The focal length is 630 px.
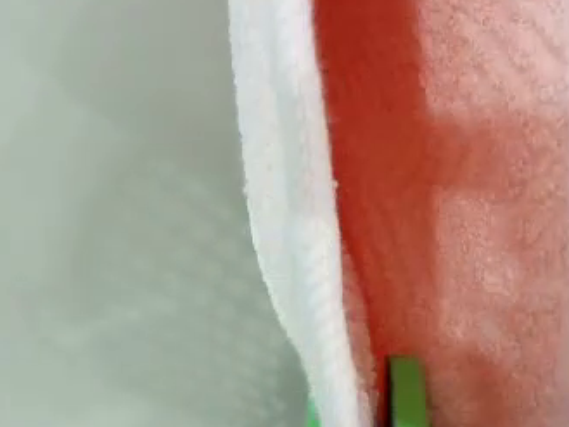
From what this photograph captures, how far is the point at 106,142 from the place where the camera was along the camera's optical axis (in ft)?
1.477

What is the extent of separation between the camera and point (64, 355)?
48.4 cm

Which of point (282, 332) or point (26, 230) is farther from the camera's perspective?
point (282, 332)

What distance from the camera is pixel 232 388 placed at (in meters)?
0.508

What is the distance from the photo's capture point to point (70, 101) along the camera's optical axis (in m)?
0.440

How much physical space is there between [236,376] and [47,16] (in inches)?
12.58

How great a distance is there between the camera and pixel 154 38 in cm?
43.7

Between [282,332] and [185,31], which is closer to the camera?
[185,31]

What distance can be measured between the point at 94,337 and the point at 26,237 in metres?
0.097

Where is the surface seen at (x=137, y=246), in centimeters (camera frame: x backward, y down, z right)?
(-47.1, 2.4, -11.3)

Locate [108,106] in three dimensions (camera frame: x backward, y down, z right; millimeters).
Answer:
(-444, -79, -130)

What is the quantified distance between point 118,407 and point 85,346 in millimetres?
61

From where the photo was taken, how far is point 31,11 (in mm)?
421

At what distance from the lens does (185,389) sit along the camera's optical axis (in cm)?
50.4

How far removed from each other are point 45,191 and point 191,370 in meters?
0.185

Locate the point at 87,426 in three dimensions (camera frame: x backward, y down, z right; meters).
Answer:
(-0.501, 0.180, -0.173)

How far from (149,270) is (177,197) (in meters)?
0.061

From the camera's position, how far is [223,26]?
44.0 centimetres

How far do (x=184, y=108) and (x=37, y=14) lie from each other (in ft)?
0.435

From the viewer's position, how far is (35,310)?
473 mm

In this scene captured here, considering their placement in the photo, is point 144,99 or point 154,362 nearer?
point 144,99
